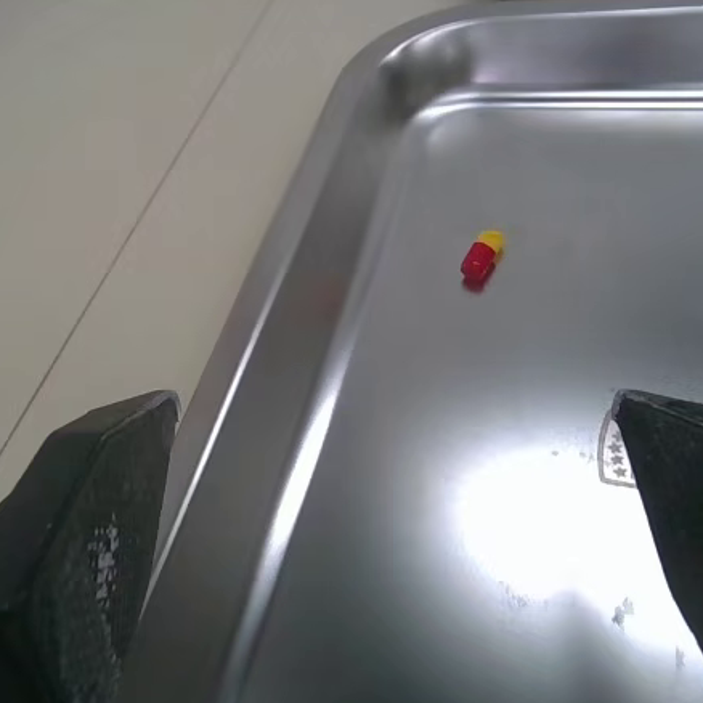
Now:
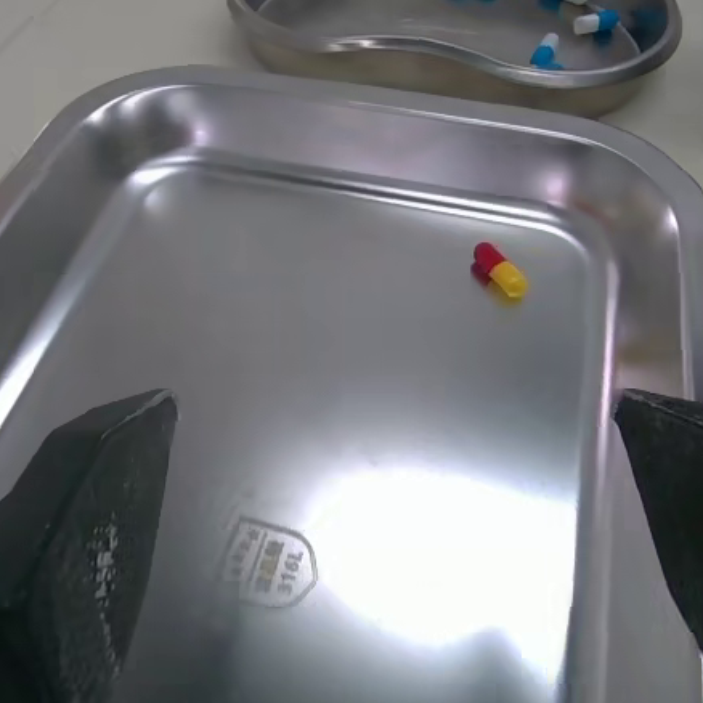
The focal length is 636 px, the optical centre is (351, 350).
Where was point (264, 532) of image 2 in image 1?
hidden
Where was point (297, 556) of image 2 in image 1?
hidden
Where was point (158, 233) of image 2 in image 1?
[450, 172]
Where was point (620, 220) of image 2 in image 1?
out of view
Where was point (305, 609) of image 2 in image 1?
hidden
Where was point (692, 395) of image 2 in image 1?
out of view
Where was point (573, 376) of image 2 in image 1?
out of view
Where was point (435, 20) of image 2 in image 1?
out of view
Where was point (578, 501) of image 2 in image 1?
out of view
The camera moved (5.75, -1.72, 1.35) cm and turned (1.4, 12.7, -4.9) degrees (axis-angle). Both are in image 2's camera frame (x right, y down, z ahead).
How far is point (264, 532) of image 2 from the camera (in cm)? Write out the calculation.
In image 1: hidden, so can't triangulate
Depth ≈ 16.3 cm
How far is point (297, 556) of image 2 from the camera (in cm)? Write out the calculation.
In image 1: hidden, so can't triangulate
Depth ≈ 15.8 cm
